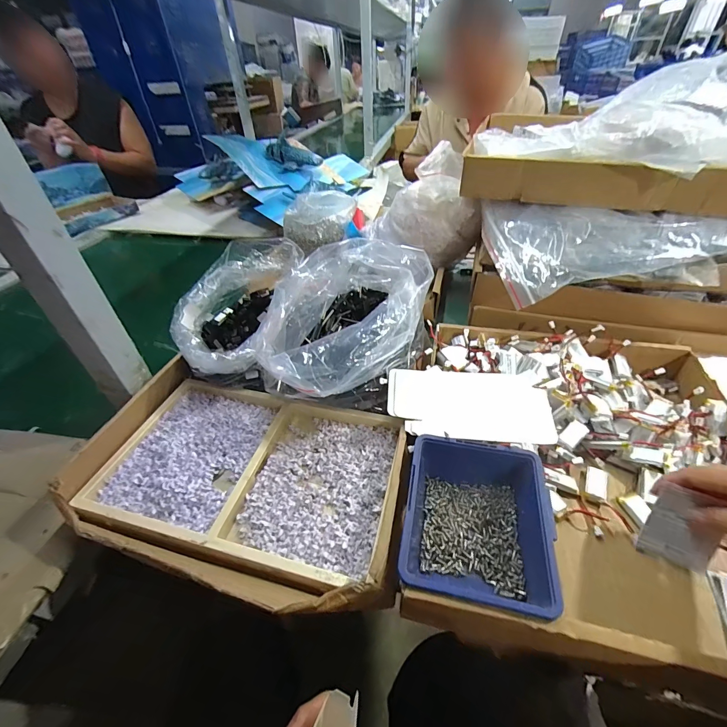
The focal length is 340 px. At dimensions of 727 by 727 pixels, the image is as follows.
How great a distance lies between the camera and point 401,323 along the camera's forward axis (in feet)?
1.338

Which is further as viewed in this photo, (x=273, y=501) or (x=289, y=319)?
(x=289, y=319)

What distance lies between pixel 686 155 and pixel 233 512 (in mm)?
662

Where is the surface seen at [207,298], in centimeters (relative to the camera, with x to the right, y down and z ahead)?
(-21.7, -9.1, 47.6)

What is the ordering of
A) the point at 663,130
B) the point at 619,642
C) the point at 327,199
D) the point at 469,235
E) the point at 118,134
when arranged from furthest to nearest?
the point at 118,134, the point at 327,199, the point at 469,235, the point at 663,130, the point at 619,642

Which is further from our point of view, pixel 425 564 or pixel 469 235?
pixel 469 235

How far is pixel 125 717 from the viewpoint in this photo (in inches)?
18.99

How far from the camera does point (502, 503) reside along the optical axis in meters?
0.347

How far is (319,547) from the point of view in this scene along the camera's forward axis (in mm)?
330

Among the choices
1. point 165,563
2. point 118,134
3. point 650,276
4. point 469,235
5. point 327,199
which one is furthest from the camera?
point 118,134

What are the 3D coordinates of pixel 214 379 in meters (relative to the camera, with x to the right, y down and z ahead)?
(-0.209, 0.023, 0.480)

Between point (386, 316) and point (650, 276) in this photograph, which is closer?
point (386, 316)

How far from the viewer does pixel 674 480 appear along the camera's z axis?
0.306 meters

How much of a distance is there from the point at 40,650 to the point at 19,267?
43.7 centimetres

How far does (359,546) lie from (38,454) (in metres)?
0.487

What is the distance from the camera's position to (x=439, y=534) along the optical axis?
0.336 metres

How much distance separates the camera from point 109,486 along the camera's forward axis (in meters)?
0.376

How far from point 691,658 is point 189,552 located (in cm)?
39.7

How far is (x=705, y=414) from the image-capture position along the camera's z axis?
0.388m

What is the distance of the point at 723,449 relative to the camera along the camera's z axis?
0.372 metres

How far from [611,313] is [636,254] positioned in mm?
105

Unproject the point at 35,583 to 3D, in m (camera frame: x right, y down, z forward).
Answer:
(-0.313, 0.209, 0.327)

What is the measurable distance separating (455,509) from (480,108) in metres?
1.365
